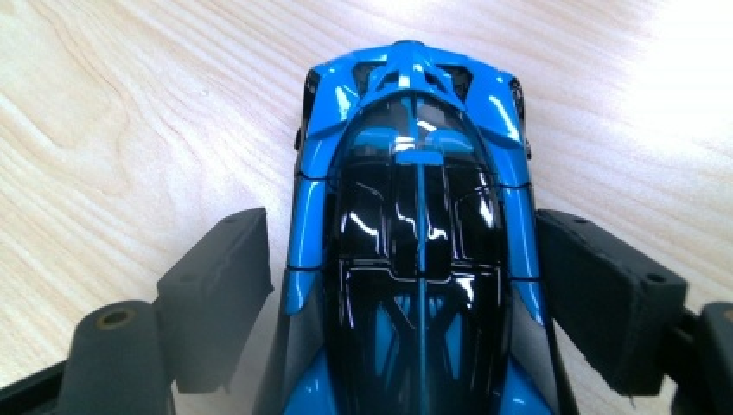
(1) Pick the nearer of the spot at 616,180 and the spot at 396,381.
A) the spot at 396,381
B) the spot at 616,180
Solution: A)
(2) What distance is the spot at 505,229 from the camera at?
A) 4.9 cm
B) 8.1 cm
Solution: B)
(3) Does the spot at 635,94 fall at a range of less than 26 cm from the camera?
A) No
B) Yes
Solution: B)
(4) Under 28 cm from the camera, the spot at 649,61?
A) No
B) Yes
Solution: B)
